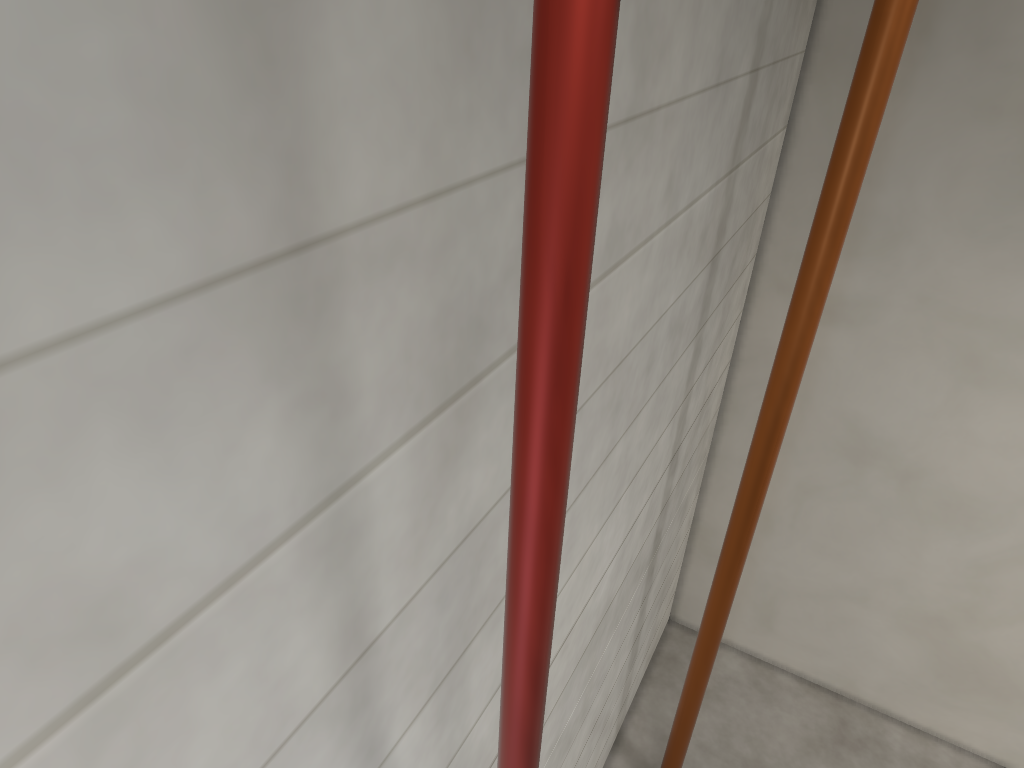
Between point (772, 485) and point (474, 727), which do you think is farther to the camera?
point (772, 485)

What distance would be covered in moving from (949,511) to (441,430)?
7.471ft

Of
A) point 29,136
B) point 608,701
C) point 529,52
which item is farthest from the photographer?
point 608,701

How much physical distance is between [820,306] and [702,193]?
378 mm

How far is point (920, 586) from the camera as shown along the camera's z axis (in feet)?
7.979

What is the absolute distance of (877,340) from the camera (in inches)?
83.87

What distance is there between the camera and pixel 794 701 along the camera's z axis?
9.174ft

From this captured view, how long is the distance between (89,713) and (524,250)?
34.9 centimetres

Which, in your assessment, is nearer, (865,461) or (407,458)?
(407,458)

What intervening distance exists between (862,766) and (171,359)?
10.113 ft

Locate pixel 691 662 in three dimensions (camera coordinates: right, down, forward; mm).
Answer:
(564, 875, 2093)

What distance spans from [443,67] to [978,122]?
6.148 feet

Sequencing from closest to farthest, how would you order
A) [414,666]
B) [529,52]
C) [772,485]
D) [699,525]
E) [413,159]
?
[413,159], [529,52], [414,666], [772,485], [699,525]

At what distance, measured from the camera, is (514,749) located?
52.7cm

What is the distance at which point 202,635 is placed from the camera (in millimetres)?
431

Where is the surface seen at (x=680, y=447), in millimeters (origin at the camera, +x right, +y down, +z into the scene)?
(496, 187, 1960)

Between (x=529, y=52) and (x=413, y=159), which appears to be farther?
(x=529, y=52)

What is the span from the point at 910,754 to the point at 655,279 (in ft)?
8.385

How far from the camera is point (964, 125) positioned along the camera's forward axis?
1.782 m

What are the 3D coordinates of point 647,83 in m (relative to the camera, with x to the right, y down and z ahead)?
(0.174, -0.386, 0.856)

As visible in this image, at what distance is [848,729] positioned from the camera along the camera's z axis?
2.699 meters

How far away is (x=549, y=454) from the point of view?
0.374 metres

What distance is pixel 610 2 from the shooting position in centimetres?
26.3
